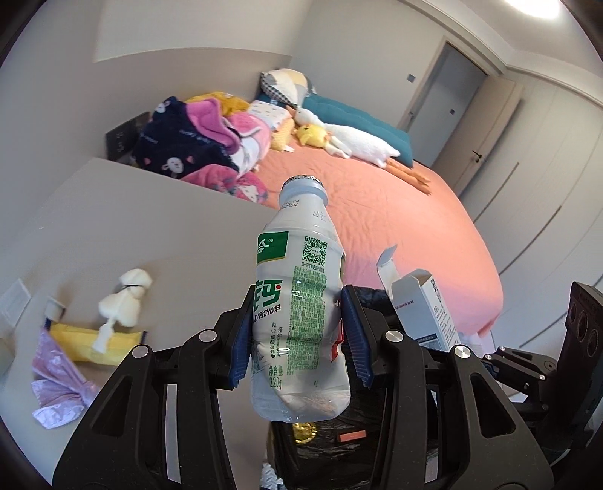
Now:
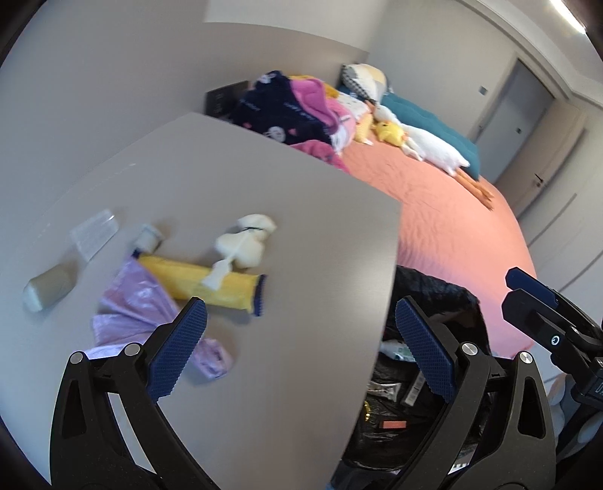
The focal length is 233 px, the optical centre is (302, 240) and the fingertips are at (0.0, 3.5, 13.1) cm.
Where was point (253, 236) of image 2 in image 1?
[130, 294]
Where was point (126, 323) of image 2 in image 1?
[52, 386]
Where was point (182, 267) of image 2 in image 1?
[80, 332]
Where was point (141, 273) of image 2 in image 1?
[51, 343]
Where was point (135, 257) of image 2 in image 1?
[46, 327]
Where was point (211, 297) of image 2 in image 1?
[103, 359]
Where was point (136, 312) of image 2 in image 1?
[54, 378]
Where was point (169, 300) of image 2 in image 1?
[72, 365]
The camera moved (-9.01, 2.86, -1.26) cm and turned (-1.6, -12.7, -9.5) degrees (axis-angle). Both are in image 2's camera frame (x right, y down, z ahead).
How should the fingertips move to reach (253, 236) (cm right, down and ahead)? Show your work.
In image 1: (130, 294)
Lens distortion: too large to triangulate
Depth by eye ≈ 23.6 cm
Right of the camera = (x − centre x) × depth ÷ focal length = (253 − 302) × 23.6 ÷ 233 = -5.0 cm
Down from the camera = (y − centre y) × depth ÷ focal length = (236 − 240) × 23.6 ÷ 233 = -0.4 cm
Offset = (right, down, depth) − fingertips = (-5.0, -0.4, 23.6) − (0.0, 3.5, 13.1) = (-5.0, -3.9, 10.5) cm
Would the fingertips close on that exact spot? no
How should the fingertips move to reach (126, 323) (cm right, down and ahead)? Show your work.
In image 1: (52, 386)
Lens distortion: too large to triangulate
Depth by eye ≈ 15.8 cm
Right of the camera ≈ -16.3 cm
Down from the camera ≈ 7.7 cm
Offset = (right, down, depth) − fingertips = (-16.3, 7.7, 15.8) − (0.0, 3.5, 13.1) = (-16.3, 4.2, 2.7) cm
Would the fingertips close on that exact spot? no
